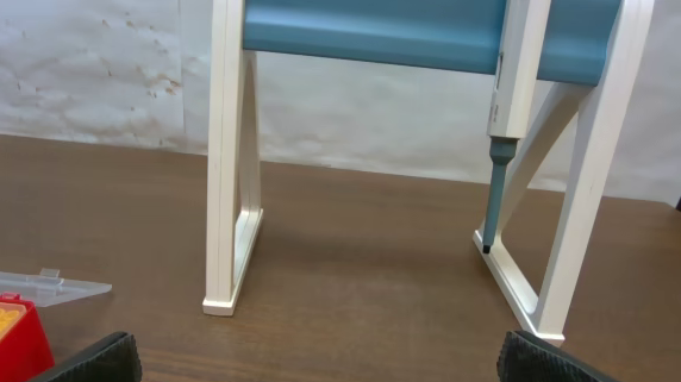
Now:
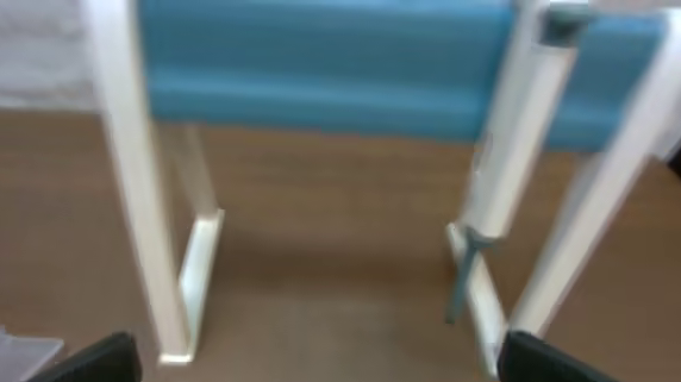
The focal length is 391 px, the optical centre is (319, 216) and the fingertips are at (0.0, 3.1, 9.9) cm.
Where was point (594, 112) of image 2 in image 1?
[585, 49]
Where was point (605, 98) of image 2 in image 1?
[592, 35]
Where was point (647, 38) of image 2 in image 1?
out of view
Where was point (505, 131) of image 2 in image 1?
[514, 43]
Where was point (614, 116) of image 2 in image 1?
[602, 52]
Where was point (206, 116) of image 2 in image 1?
[284, 45]
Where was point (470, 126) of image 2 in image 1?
[488, 59]
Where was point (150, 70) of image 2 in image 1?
[248, 9]
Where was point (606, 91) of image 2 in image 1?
[592, 28]
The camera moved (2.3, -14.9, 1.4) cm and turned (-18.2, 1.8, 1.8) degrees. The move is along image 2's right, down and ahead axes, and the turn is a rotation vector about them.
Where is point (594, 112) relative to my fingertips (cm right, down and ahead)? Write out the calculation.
Match in image 1: (585, 49)
Lens distortion: small
Corrected for the turn = (585, 49) rotated by (18.2, -1.8, -1.8) degrees = (616, -132)
Disparity in y = -132 - 112 = -244 px
Pixels from centre = -132 - 216 = -348 px
Depth = (focal length * move down - pixels from centre * move ahead) / disparity = (391 * (-14.9) - (-348) * 1.4) / (-244) = (-5825.9 - (-487.2)) / (-244) = -5338.7 / (-244) = 21.9 cm
Right of the camera: about 15.6 cm
Down from the camera: about -5.9 cm
Offset = (right, down, depth) - fingertips = (15.6, -5.9, 21.9) - (0.0, 3.1, 9.9) = (15.6, -9.0, 12.0) cm
Would the fingertips close on that exact spot? no
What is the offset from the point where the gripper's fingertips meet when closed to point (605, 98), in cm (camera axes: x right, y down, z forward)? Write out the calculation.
Match in image 1: (592, 35)
Lens distortion: small
Corrected for the turn = (592, 35) rotated by (18.2, -1.8, -1.8) degrees = (628, -153)
Disparity in y = -153 - 98 = -251 px
Pixels from centre = -153 - 216 = -369 px
Depth = (focal length * move down - pixels from centre * move ahead) / disparity = (391 * (-14.9) - (-369) * 1.4) / (-251) = (-5825.9 - (-516.6)) / (-251) = -5309.3 / (-251) = 21.2 cm
Right of the camera: about 15.7 cm
Down from the camera: about -6.5 cm
Offset = (right, down, depth) - fingertips = (15.7, -6.5, 21.2) - (0.0, 3.1, 9.9) = (15.7, -9.6, 11.3) cm
Would the fingertips close on that exact spot? no
